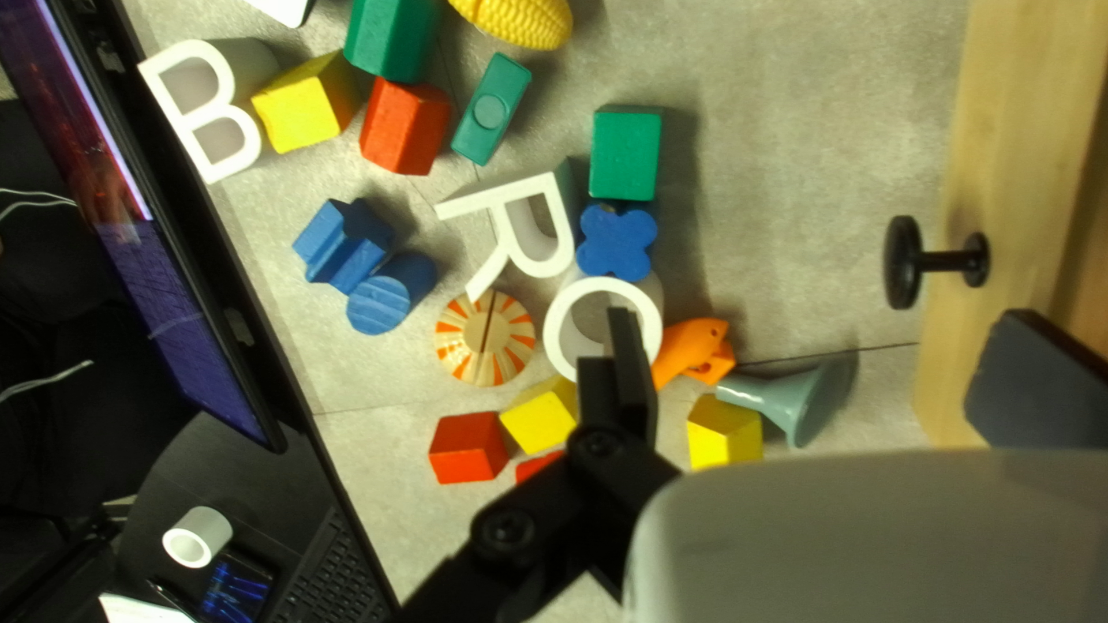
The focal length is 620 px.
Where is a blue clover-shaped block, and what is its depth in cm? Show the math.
Pixel: (621, 230)
Opposite edges: (584, 236), (650, 244)
Size in the image = sqrt((650 - 584)^2 + (244 - 236)^2) = 66 px
True size ≈ 3.2 cm
Depth = focal length * true size / size in the image = 620 * 3.2 / 66 = 30.1 cm
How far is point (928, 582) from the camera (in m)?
0.065
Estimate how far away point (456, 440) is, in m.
0.394
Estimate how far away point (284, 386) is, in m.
0.430
